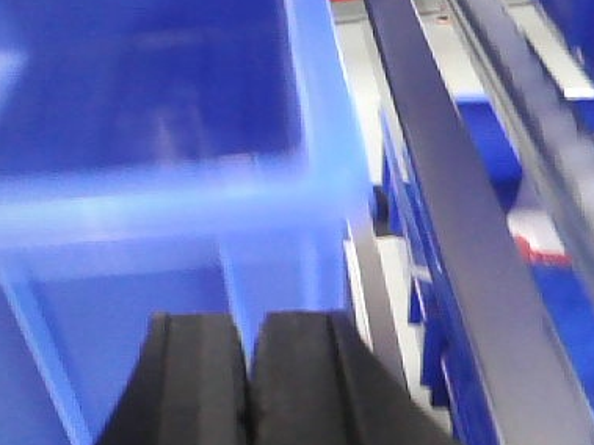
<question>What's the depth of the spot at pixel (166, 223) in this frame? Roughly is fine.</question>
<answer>0.22m</answer>
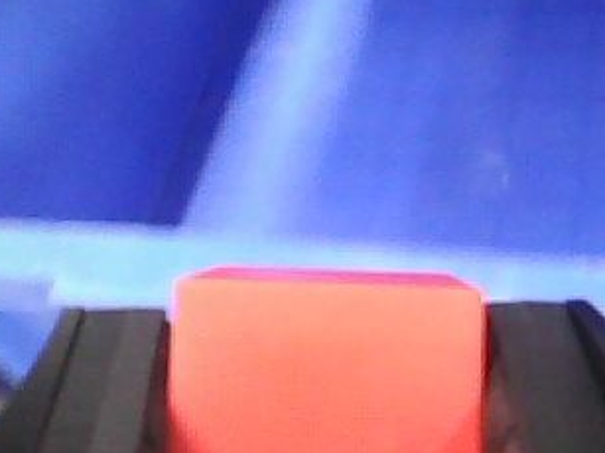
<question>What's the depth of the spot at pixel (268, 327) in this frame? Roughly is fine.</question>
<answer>0.10m</answer>
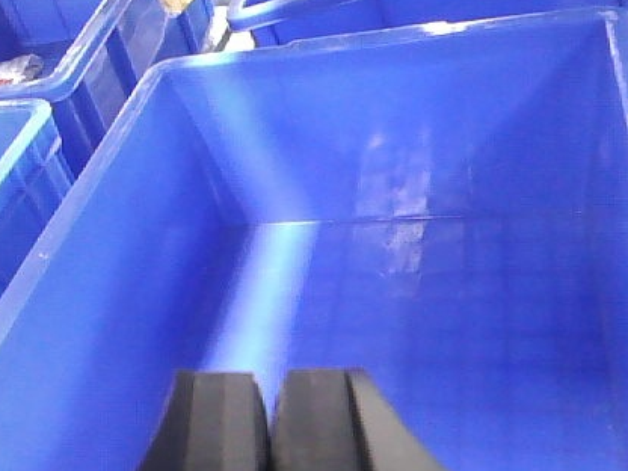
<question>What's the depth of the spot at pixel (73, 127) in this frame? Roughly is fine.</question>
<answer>0.61m</answer>
